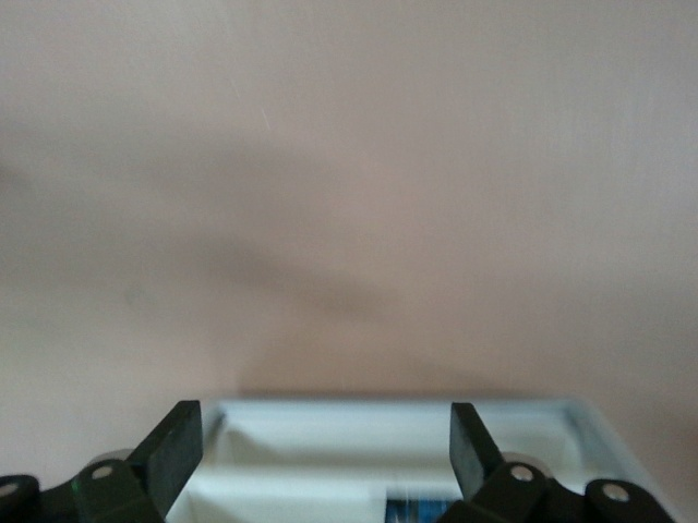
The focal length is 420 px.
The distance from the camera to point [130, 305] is 33 centimetres.
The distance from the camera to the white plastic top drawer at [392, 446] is 31 centimetres.
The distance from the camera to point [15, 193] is 32 centimetres.
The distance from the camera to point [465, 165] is 27 centimetres.
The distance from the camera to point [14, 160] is 31 centimetres.
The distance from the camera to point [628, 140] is 25 centimetres.
